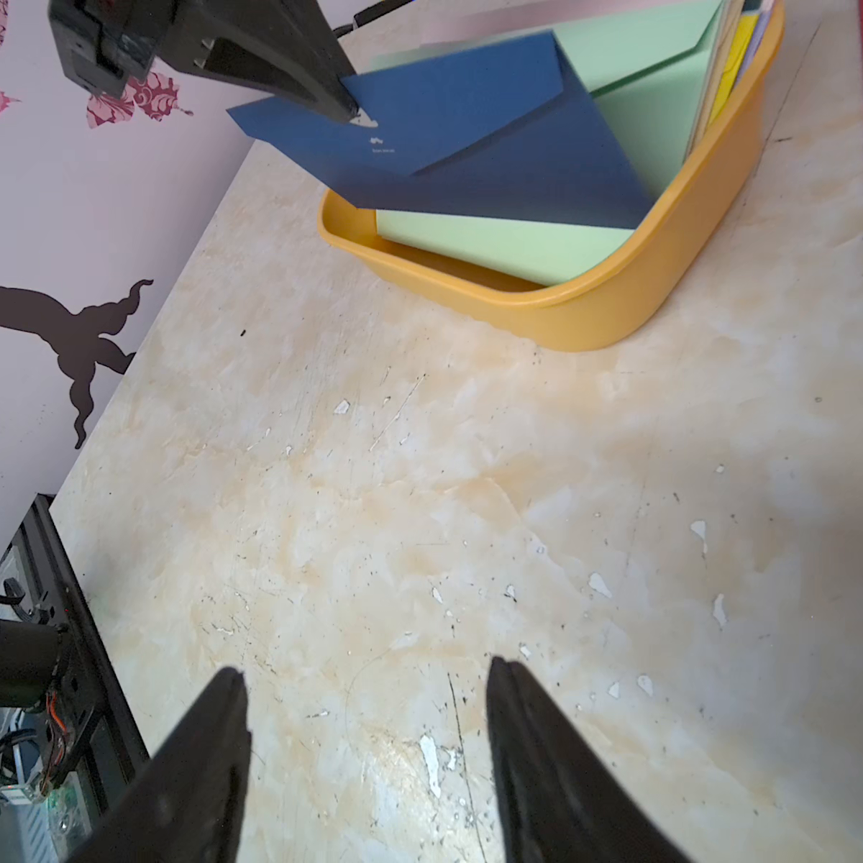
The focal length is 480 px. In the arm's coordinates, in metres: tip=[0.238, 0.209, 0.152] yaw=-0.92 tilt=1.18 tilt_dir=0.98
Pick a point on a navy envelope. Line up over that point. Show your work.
Navy envelope: at (478, 151)
Where the gripper would land: (591, 733)
Error right in the picture ≈ 0.031 m (as if seen from straight overhead; perspective puts the point's pixel left of the landing spot)
Error up in the picture ≈ 0.199 m
Picture right, in the arm's axes = (cos(yaw), sin(yaw)) = (cos(-0.92), sin(-0.92)) = (0.606, -0.796)
Picture up, in the arm's axes = (-sin(yaw), cos(yaw)) = (0.796, 0.606)
Move = error right * picture right + error up * picture up = 0.031 * (0.606, -0.796) + 0.199 * (0.796, 0.606) = (0.177, 0.096) m
Target = tip + move = (0.238, 0.209) + (0.177, 0.096) = (0.415, 0.305) m
Distance to move = sqrt(0.177^2 + 0.096^2) = 0.201 m
Already lined up (within 0.02 m)? 0.201 >= 0.02, so no
